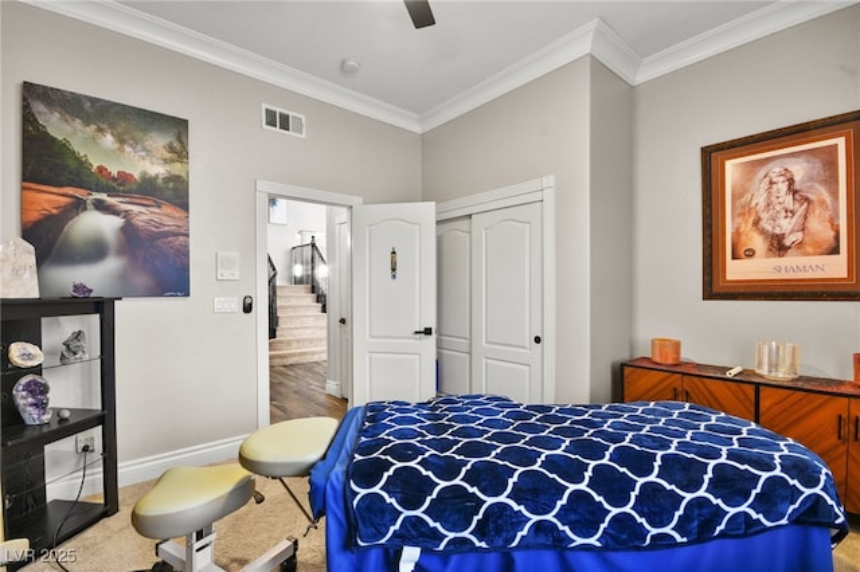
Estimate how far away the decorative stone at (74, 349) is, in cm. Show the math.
Edge pixels: (74, 330), (74, 363)
Real size ≈ 19.3 cm
Size in pixels = 363 - 330 = 33 px
Focal length ≈ 400 px
Distance = focal length * real size / size in pixels = 400 * 19.3 / 33 = 233.9 cm
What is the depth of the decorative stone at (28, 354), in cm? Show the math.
Edge pixels: (7, 355), (44, 355)
Real size ≈ 18.6 cm
Size in pixels = 44 - 7 = 37 px
Distance = focal length * real size / size in pixels = 400 * 18.6 / 37 = 201.1 cm
